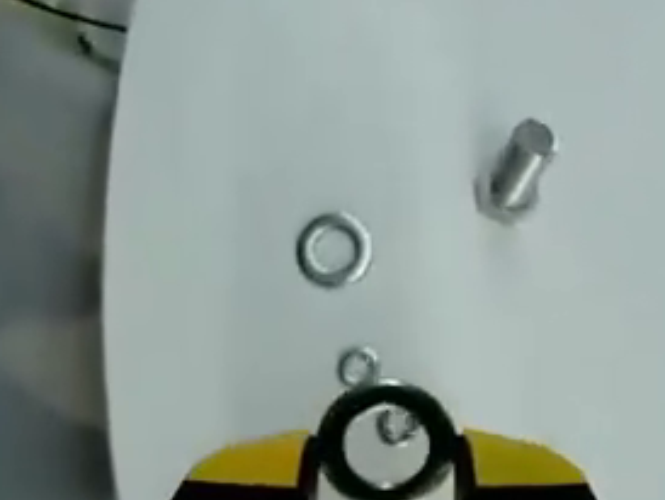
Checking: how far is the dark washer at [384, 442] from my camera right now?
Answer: approximately 22.5 centimetres
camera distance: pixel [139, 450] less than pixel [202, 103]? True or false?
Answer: true
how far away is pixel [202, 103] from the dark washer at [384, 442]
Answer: approximately 20.2 centimetres
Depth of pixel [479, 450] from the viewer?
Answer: approximately 9.8 centimetres
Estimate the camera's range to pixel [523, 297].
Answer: approximately 23.2 centimetres
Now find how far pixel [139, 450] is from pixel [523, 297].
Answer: approximately 20.4 centimetres
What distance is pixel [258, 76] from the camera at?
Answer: approximately 27.5 centimetres
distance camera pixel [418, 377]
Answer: approximately 23.0 centimetres
